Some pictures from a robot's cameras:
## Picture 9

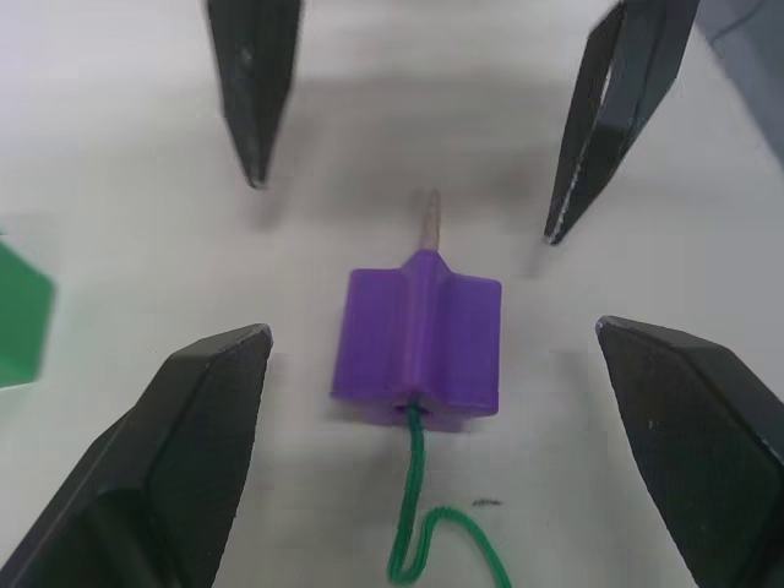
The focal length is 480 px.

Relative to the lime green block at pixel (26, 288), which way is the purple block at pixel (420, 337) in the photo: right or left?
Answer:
right
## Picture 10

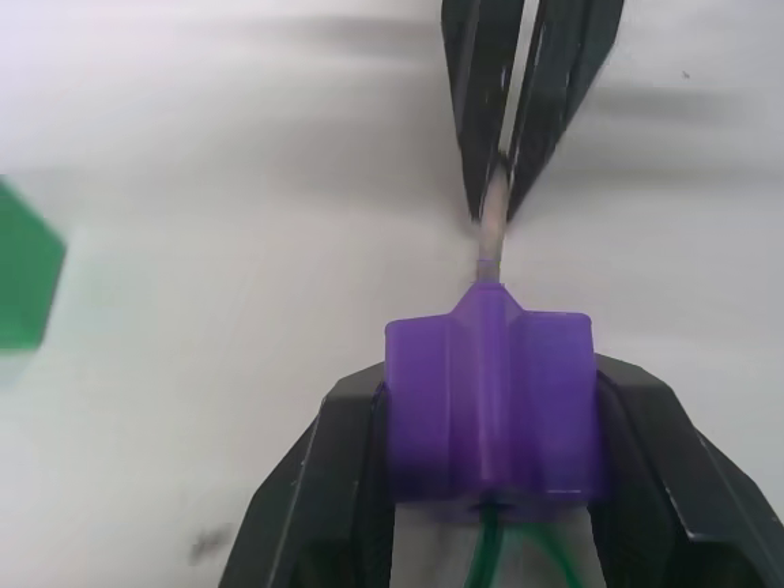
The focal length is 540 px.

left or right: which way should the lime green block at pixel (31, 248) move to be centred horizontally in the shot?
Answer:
right
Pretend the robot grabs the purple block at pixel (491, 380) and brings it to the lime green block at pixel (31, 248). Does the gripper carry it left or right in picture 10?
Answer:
left
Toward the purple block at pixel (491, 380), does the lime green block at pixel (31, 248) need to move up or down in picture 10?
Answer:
down
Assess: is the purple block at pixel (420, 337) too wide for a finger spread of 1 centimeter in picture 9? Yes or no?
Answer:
Yes.
